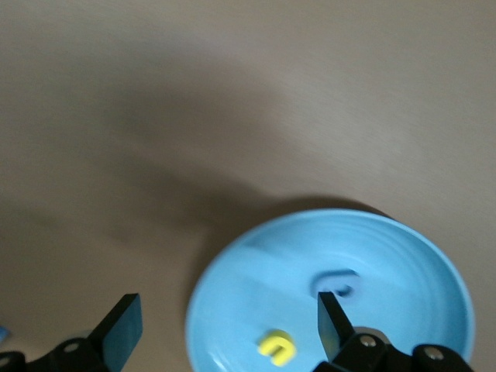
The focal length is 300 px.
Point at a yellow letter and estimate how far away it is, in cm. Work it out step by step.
Position in the image: (278, 346)
Endpoints: (265, 336), (291, 358)
Span in pixels = √((291 − 265)² + (358 − 336)²) = 34 px
Actual span ≈ 2.6 cm
Depth = focal length × actual span ÷ span in pixels = 300 × 2.6 ÷ 34 = 22.9 cm
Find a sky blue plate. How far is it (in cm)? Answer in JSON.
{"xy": [387, 256], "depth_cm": 20.8}
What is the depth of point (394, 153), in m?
0.20
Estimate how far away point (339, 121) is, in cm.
19.7
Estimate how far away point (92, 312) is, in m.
0.24
